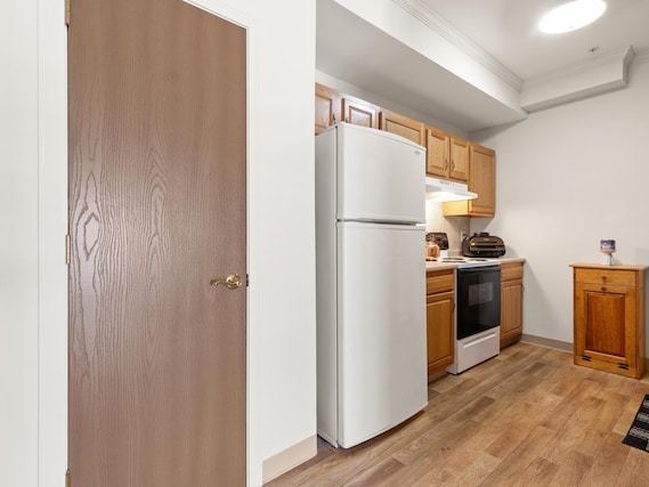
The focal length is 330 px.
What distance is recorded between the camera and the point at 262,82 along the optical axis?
1.59 meters

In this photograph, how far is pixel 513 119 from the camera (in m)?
3.63

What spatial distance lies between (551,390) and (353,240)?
6.64 ft

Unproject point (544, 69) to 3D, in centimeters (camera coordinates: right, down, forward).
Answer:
(209, -165, 309)

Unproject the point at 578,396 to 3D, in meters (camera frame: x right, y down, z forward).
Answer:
(1.84, 1.10, 2.34)

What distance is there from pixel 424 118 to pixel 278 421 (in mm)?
3234

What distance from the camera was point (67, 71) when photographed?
1.14 meters

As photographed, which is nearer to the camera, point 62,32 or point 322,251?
point 62,32

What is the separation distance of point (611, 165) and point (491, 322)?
184 cm

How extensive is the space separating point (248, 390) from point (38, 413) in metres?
0.72

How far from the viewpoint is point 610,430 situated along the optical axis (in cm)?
191

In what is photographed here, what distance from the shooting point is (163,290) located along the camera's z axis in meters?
1.32

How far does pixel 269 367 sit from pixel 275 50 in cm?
152

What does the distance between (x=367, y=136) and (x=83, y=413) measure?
171 centimetres

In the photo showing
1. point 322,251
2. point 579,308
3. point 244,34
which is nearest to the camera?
point 244,34

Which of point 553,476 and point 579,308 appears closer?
point 553,476

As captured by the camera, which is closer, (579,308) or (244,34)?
(244,34)

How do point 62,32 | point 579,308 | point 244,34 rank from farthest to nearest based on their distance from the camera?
1. point 579,308
2. point 244,34
3. point 62,32

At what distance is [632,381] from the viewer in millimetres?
2582

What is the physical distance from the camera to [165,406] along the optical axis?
1.32 metres

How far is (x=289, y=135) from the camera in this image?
1.68m

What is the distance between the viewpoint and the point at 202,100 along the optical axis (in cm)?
141

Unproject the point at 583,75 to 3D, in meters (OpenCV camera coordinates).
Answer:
(2.39, -1.54, 2.99)
